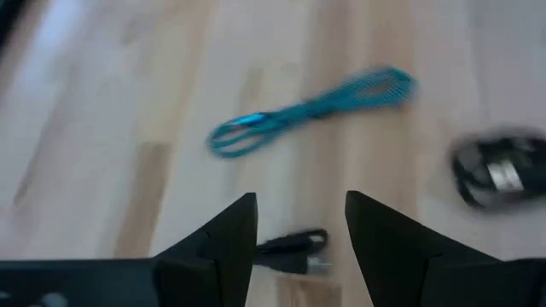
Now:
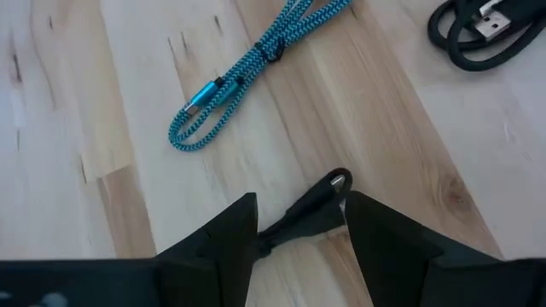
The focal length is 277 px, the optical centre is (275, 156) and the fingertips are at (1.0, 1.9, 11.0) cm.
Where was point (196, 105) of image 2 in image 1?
[241, 125]
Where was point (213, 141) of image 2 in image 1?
[241, 158]
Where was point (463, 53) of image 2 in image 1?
[472, 188]
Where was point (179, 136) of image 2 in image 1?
[216, 142]
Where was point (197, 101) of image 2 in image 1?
[243, 122]
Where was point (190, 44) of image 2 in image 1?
[261, 80]
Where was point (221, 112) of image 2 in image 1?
[257, 138]
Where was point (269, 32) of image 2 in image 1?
[326, 97]
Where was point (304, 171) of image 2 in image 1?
[296, 214]
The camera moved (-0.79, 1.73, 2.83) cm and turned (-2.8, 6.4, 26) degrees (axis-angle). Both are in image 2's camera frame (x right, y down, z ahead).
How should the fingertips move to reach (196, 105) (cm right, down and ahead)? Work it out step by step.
Match in image 1: (241, 125)
Lens distortion: small
With the camera's turn undone = (241, 125) rotated by (2.8, -6.4, -26) degrees = (196, 136)
Disparity in y = 136 − 105 = 31 px
Pixels from centre = 136 − 156 = -20 px
Depth = (focal length × move down − pixels from centre × move ahead) / disparity = (277 × 1.73 − (-20) × 2.83) / 31 = (479.21 − (-56.6)) / 31 = 535.81 / 31 = 17.3 cm
Right of the camera = (x − centre x) × depth / focal length = (196 − 275) × 17.3 / 277 = -4.9 cm
Down from the camera = (y − centre y) × depth / focal length = (105 − 156) × 17.3 / 277 = -3.2 cm
From the fingertips = (right, down, depth) − fingertips = (-4.9, -3.2, 17.3) − (1.0, 1.9, 11.0) = (-5.9, -5.1, 6.3) cm
Would closing now pinch that exact spot? no
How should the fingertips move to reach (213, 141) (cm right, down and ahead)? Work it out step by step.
Match in image 1: (241, 158)
Lens distortion: small
With the camera's turn undone = (241, 158) rotated by (2.8, -6.4, -26) degrees = (211, 167)
Disparity in y = 167 − 141 = 26 px
Pixels from centre = 167 − 156 = 11 px
Depth = (focal length × move down − pixels from centre × move ahead) / disparity = (277 × 1.73 − 11 × 2.83) / 26 = (479.21 − 31.13) / 26 = 448.08 / 26 = 17.2 cm
Right of the camera = (x − centre x) × depth / focal length = (213 − 275) × 17.2 / 277 = -3.8 cm
Down from the camera = (y − centre y) × depth / focal length = (141 − 156) × 17.2 / 277 = -0.9 cm
From the fingertips = (right, down, depth) − fingertips = (-3.8, -0.9, 17.2) − (1.0, 1.9, 11.0) = (-4.8, -2.8, 6.2) cm
Would closing now pinch that exact spot? no
